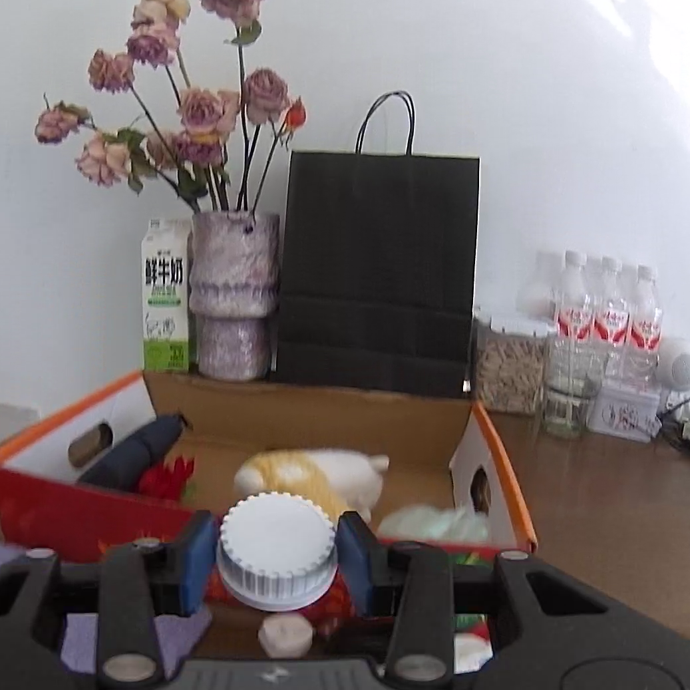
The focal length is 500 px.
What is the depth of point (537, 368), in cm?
57.6
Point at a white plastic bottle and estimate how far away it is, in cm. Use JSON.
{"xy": [610, 305], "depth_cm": 57.5}
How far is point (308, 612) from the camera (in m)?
0.25
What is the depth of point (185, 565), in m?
0.10
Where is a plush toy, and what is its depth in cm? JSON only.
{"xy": [341, 482], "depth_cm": 33.6}
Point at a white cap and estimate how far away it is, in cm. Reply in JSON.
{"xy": [277, 541], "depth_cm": 12.2}
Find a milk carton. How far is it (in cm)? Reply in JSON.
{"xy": [167, 244], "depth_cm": 69.4}
